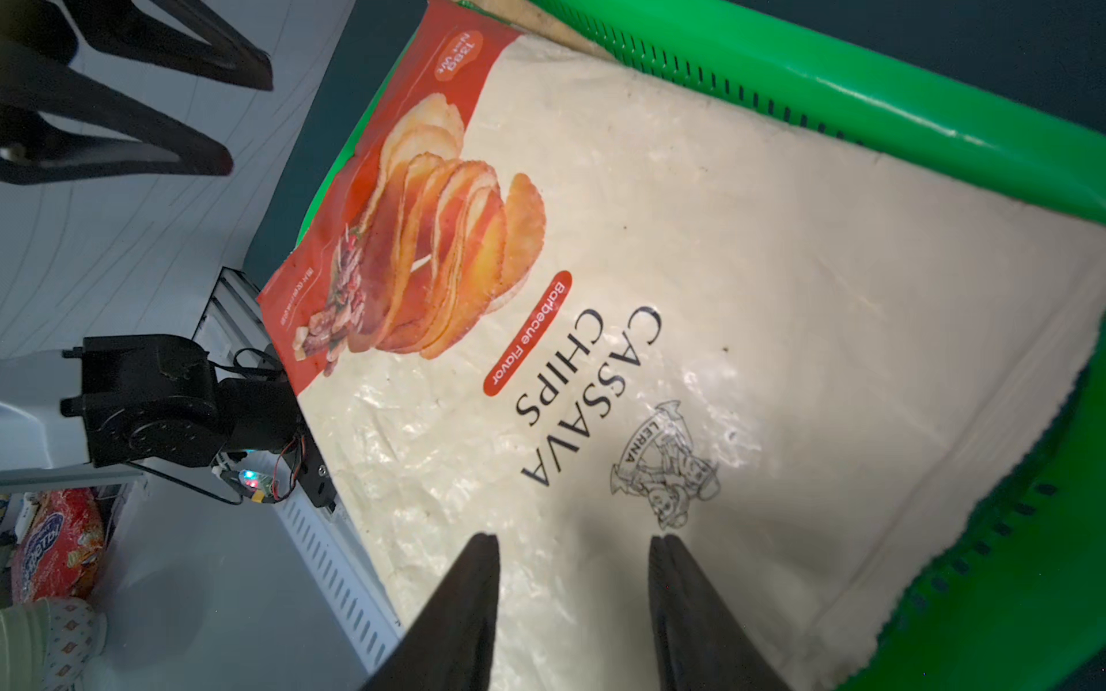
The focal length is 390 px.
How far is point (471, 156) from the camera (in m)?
0.166
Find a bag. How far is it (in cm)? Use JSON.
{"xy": [628, 312], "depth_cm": 12.7}
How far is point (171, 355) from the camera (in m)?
0.288
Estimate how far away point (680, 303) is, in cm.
12.1
